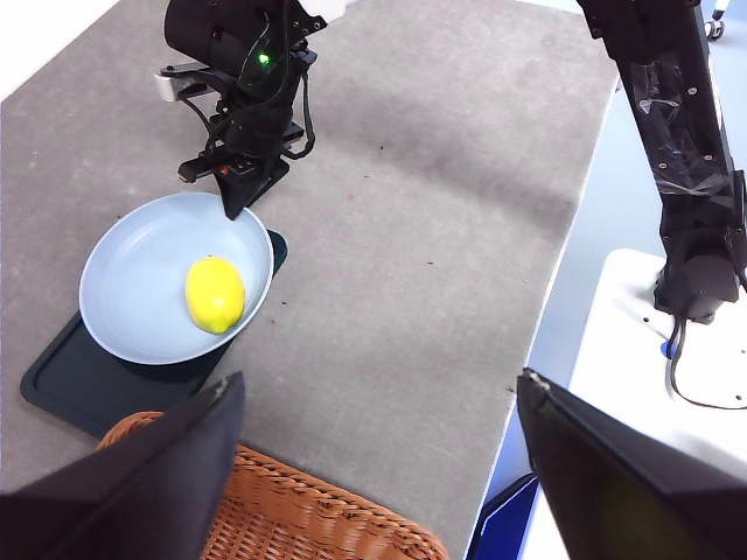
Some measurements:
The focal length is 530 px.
In reality, the lemon is 5.7 cm wide.
The distance of the lemon at (216, 293) from the plate at (141, 274) is about 13.3 cm.
Of the plate and the lemon, the more remote from the camera is the plate.
